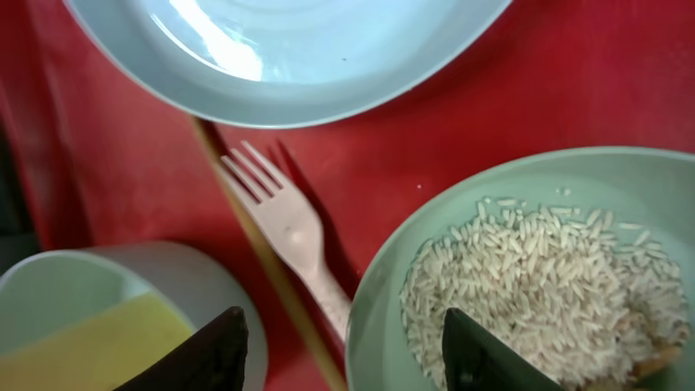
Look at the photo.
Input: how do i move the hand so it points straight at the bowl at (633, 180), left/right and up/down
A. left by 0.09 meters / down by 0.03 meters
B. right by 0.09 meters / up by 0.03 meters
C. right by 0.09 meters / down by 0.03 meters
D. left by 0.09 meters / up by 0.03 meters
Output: B
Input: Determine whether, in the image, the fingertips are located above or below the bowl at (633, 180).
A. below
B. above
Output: A
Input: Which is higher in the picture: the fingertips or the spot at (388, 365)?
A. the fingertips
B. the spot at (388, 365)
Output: A
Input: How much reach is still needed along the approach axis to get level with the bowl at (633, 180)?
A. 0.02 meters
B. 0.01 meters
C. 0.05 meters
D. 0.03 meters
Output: D
